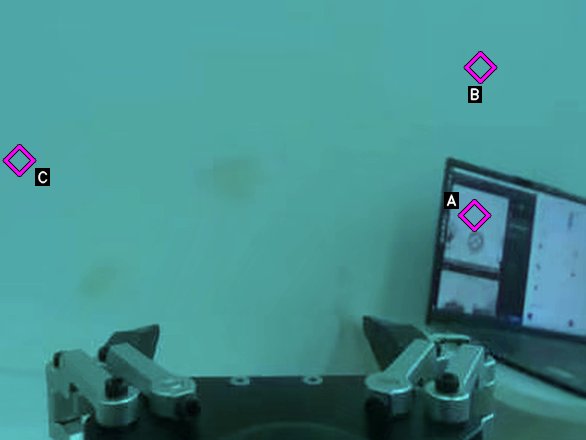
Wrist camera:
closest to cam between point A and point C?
point C

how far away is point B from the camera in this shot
35.3 inches

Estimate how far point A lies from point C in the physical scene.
26.4 inches

